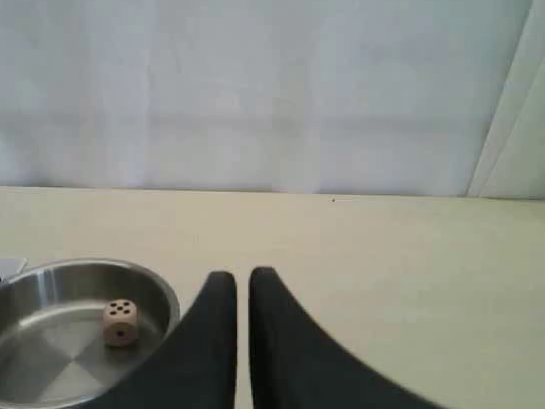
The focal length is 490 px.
**Measure how far the bowl at (x=26, y=355) and the die at (x=119, y=330) are from each other.
a: 3.2 centimetres
b: 12.9 centimetres
c: 8.1 centimetres
d: 5.1 centimetres**
c

**open gripper how much for the die at (x=119, y=330)?
a: 18.9 centimetres
b: 2.7 centimetres
c: 5.2 centimetres
d: 9.9 centimetres**
b

**If I'm looking through this camera, how far away is the die at (x=119, y=330)?
a: 42.1 centimetres
b: 62.6 centimetres**
a

**How far off is the bowl from whoever took this picture?
a: 27.7 centimetres
b: 96.6 centimetres
c: 63.7 centimetres
d: 42.0 centimetres**
d

